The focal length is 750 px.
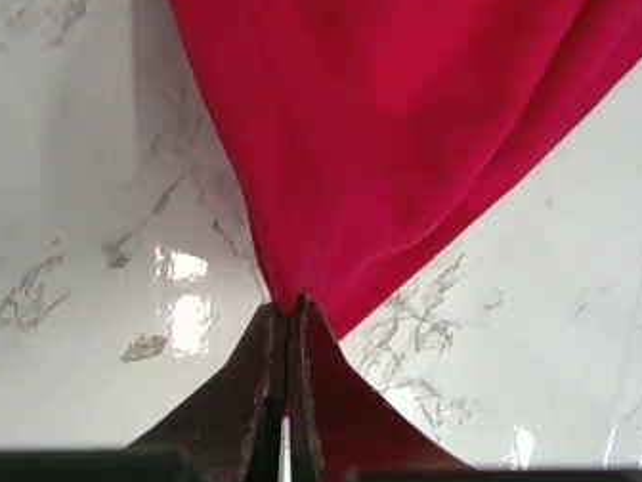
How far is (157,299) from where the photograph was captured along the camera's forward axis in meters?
0.174

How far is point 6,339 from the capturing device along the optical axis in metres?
0.161

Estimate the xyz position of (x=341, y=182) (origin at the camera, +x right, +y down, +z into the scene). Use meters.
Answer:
(0.004, -0.013, 0.166)

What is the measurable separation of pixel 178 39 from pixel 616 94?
13.0 centimetres

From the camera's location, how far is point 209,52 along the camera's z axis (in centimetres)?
15.2

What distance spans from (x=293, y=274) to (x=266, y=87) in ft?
0.130

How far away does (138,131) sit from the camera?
157mm

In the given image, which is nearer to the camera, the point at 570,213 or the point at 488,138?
the point at 488,138

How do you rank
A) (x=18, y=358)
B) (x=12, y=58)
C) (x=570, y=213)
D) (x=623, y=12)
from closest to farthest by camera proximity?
(x=12, y=58) → (x=18, y=358) → (x=623, y=12) → (x=570, y=213)

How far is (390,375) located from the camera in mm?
216

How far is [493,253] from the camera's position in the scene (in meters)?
0.217

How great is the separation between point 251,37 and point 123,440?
0.103 m

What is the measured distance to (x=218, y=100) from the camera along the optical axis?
0.510 ft

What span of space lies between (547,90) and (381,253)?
0.196 ft

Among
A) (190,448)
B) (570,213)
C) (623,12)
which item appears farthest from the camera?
(570,213)

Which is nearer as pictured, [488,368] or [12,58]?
[12,58]

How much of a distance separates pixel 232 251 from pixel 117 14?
0.197 feet

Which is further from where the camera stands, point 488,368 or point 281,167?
point 488,368

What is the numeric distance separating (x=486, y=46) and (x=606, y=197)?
3.10 inches

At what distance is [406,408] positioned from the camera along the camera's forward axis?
0.224 m

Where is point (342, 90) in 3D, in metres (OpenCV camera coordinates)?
(0.005, -0.033, 0.165)

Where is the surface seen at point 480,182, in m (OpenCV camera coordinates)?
(0.040, -0.015, 0.190)

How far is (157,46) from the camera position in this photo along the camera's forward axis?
153 millimetres
